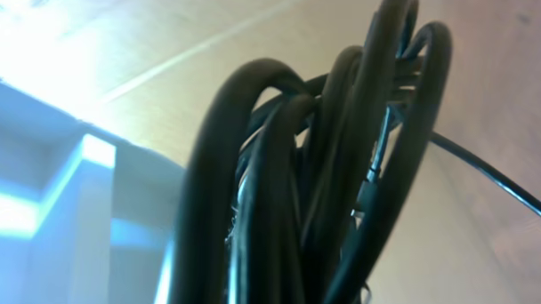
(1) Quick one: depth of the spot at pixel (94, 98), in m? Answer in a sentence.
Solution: Looking through the camera, the spot at pixel (94, 98) is about 0.601 m away.
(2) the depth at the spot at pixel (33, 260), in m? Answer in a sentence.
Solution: The range from the camera to the spot at pixel (33, 260) is 2.339 m.
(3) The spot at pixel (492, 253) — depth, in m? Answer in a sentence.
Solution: In camera coordinates, the spot at pixel (492, 253) has a depth of 0.852 m.
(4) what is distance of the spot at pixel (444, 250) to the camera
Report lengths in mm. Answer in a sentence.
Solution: Seen from the camera, the spot at pixel (444, 250) lies at a depth of 902 mm.
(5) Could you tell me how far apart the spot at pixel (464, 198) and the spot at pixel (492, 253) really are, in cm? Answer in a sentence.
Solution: The estimated distance from the spot at pixel (492, 253) to the spot at pixel (464, 198) is 16.8 cm.
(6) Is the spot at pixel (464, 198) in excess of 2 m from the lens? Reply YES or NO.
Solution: NO
